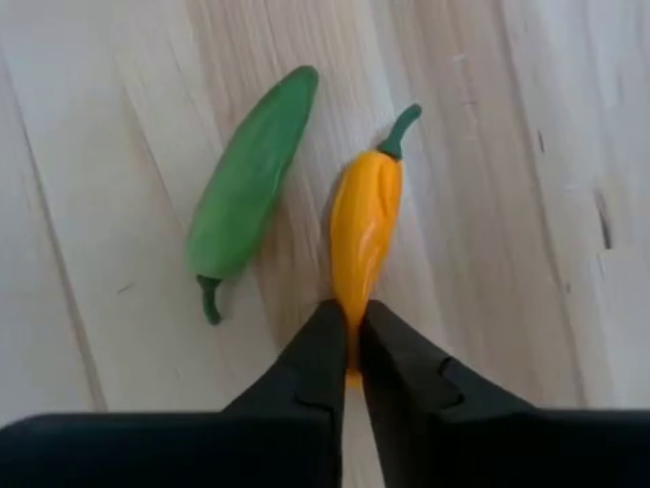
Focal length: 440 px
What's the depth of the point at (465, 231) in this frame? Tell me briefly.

The point at (465, 231) has a depth from the camera of 4.5 in.

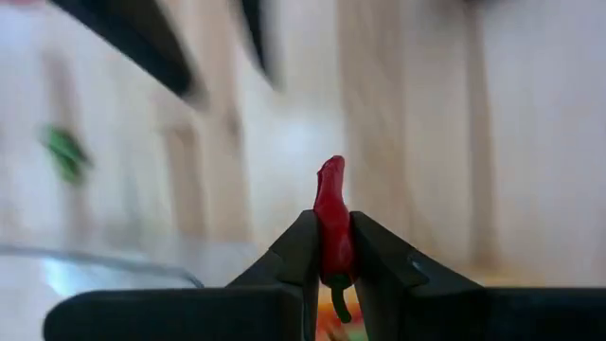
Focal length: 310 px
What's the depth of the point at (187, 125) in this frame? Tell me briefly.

The point at (187, 125) has a depth from the camera of 10.9 in.

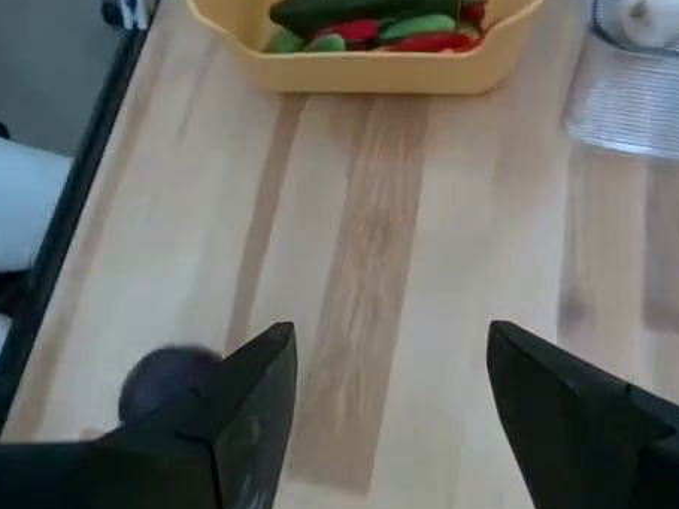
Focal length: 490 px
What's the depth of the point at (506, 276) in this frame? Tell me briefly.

The point at (506, 276) has a depth from the camera of 11.0 in.

